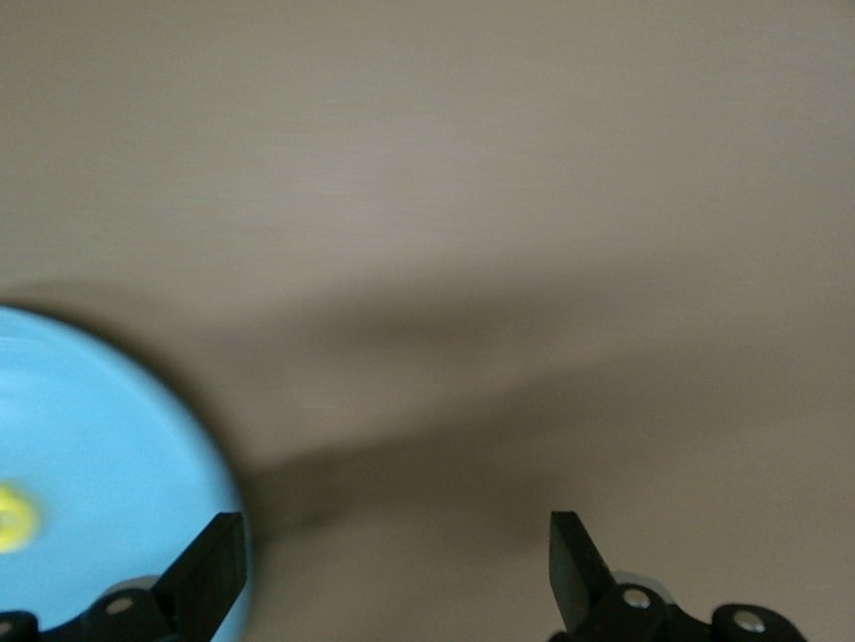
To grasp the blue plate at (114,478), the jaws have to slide left.
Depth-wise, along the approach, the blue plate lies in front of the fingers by 43 mm.
